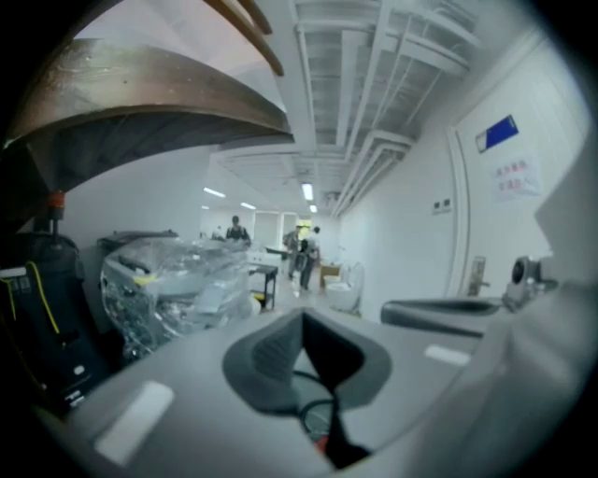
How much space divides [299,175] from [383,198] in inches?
75.47

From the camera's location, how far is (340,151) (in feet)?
5.740

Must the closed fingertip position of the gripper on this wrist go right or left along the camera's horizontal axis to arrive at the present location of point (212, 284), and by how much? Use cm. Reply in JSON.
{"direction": "left", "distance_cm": 33.5}

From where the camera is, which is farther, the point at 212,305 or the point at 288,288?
the point at 288,288

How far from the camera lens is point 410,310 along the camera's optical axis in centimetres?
7.9

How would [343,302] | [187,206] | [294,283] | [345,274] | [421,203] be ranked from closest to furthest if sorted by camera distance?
[421,203]
[187,206]
[343,302]
[345,274]
[294,283]

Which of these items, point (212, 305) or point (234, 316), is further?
point (234, 316)

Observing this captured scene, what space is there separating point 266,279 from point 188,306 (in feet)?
5.381

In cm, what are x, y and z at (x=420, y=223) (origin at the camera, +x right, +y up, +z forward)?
(110.9, 14.0, 105.8)

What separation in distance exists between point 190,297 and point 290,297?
2825mm

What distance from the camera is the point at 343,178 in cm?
304.5

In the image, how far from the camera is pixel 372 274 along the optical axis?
215.5 cm

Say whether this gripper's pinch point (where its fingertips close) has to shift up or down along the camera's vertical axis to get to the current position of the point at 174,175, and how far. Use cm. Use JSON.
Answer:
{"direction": "up", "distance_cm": 79.3}

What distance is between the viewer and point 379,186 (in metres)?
2.119

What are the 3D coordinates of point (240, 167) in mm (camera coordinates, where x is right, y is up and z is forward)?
(-1302, 1567, 2766)

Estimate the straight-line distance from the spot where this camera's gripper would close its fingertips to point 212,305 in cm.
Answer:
50.1

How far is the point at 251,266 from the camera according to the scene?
2.291 metres

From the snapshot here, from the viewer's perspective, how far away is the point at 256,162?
2.563 metres

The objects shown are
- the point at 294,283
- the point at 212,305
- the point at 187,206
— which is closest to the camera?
the point at 212,305

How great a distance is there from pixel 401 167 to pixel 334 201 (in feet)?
8.949

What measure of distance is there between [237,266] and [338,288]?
8.097ft

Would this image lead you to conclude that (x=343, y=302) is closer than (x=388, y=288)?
No

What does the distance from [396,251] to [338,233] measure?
3371mm

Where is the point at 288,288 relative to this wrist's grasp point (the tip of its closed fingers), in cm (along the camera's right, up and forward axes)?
(-31.1, -121.9, 340.1)

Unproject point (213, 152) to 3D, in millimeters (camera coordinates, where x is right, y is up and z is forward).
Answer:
(-1340, 1340, 1784)

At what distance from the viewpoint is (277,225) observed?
467.4 centimetres

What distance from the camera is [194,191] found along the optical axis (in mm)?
1611
